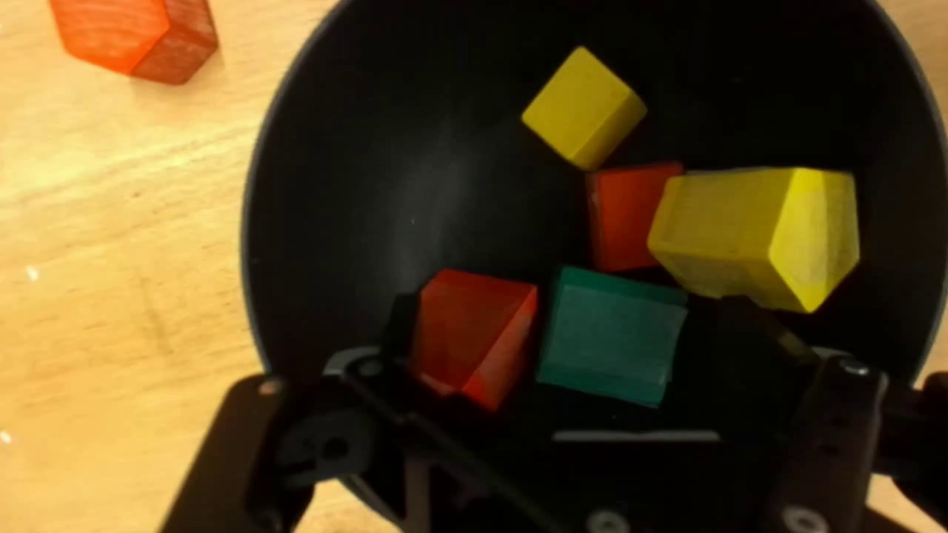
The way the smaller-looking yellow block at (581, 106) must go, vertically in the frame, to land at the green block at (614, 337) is down.
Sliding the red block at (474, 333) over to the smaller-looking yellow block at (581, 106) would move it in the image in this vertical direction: up.
